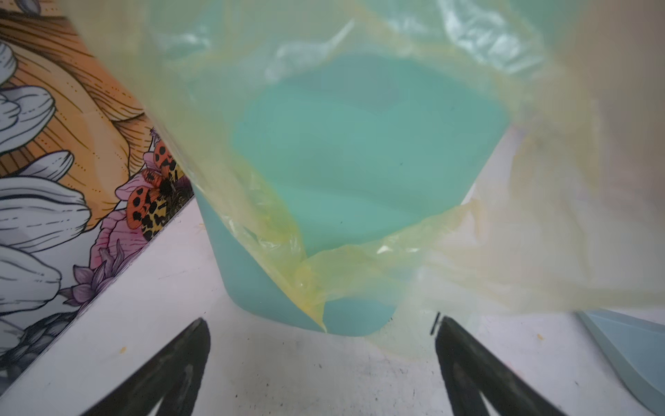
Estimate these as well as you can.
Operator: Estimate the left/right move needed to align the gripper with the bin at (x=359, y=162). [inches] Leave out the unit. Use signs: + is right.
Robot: +0.7
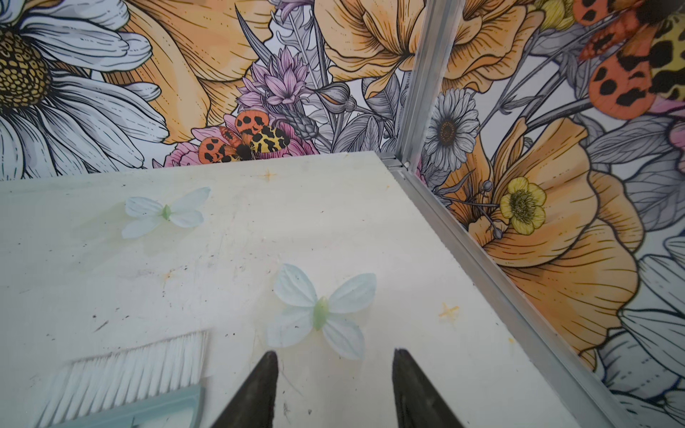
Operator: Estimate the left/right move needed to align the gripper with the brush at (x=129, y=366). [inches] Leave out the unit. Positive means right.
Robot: -6.2
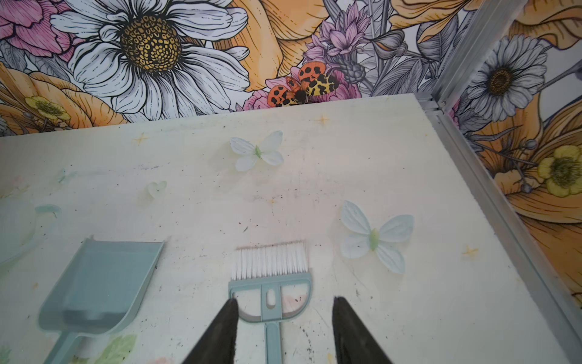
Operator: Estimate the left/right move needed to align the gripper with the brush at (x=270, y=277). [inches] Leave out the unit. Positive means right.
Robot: -0.7
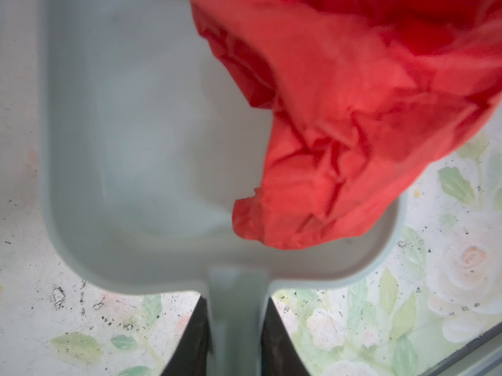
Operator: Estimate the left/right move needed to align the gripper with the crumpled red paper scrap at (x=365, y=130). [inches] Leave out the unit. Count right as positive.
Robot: +1.5
